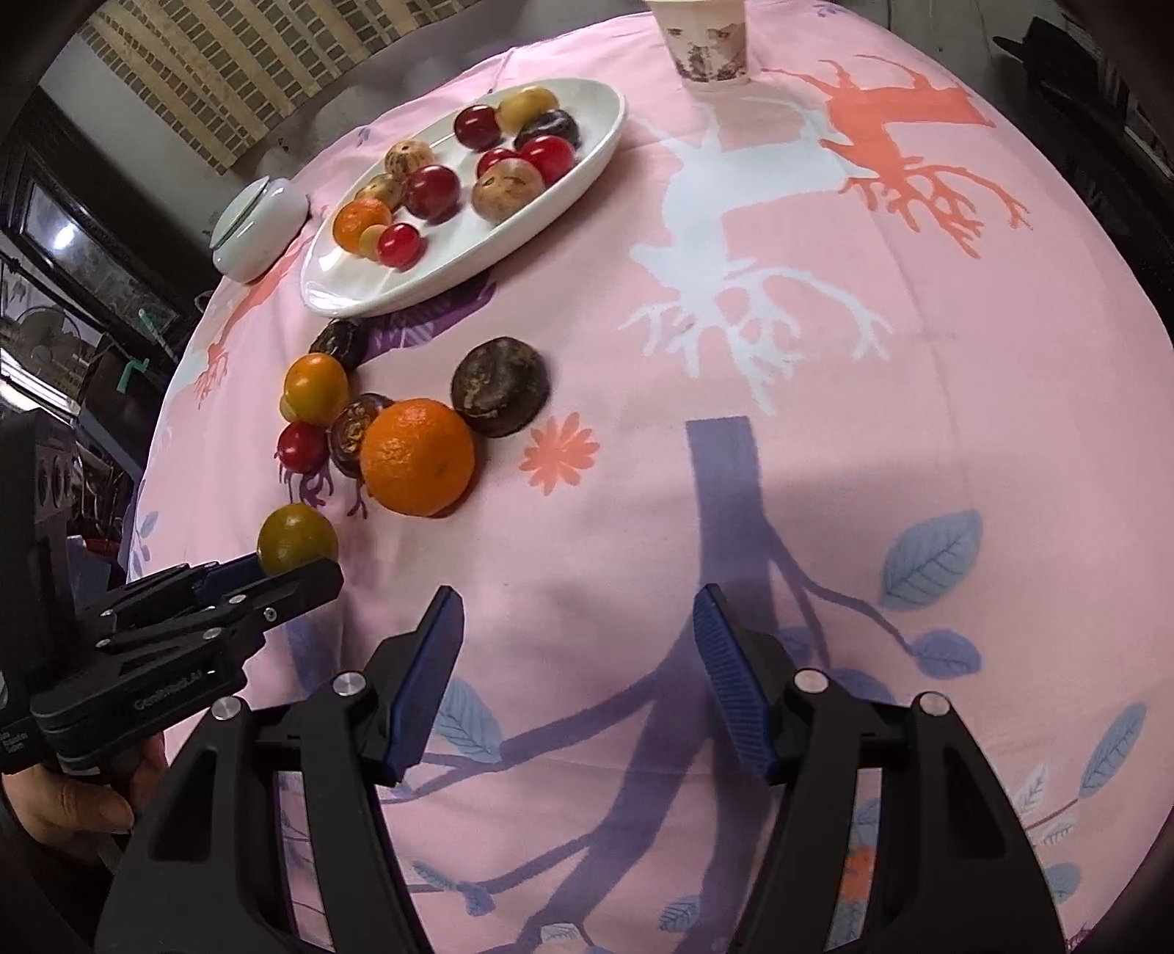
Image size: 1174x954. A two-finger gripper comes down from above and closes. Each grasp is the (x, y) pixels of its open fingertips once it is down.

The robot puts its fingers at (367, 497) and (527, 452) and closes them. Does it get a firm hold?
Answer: Yes

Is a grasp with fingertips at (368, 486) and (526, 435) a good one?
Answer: Yes

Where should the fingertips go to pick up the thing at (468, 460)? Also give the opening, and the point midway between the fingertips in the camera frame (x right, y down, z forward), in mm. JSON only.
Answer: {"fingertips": [[400, 542], [475, 398]], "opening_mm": 70, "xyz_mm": [-61, -4, 183]}

